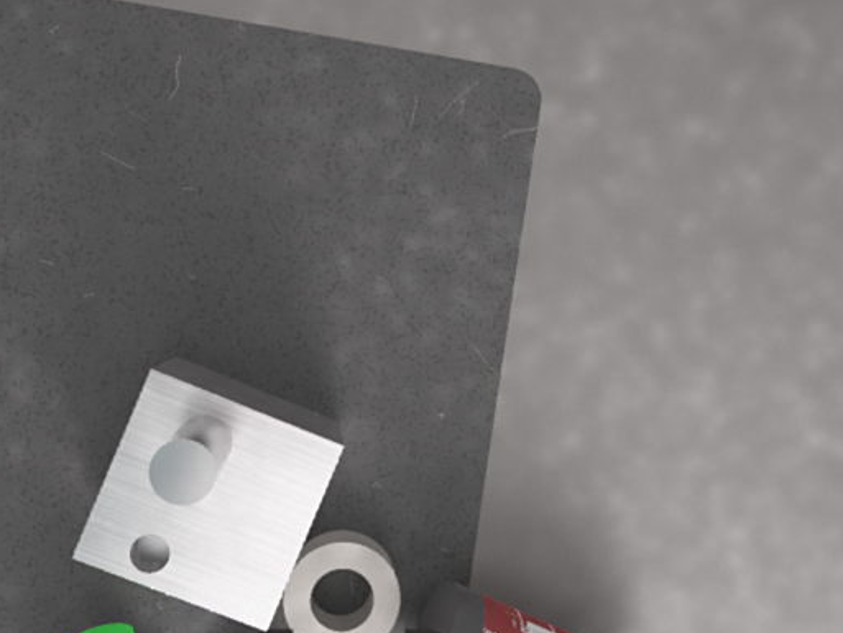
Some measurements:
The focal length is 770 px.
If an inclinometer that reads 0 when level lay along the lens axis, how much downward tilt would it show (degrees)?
~82 deg
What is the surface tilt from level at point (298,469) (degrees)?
~0 deg
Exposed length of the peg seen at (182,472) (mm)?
~54 mm
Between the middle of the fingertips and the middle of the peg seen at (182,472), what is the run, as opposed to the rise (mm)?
~56 mm
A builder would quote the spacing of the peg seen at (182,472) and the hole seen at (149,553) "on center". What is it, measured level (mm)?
~54 mm
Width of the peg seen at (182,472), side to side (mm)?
~24 mm
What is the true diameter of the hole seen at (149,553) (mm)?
~17 mm
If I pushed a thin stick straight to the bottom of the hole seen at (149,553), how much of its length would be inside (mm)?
~14 mm
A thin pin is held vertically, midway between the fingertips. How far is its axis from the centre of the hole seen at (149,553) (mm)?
~101 mm
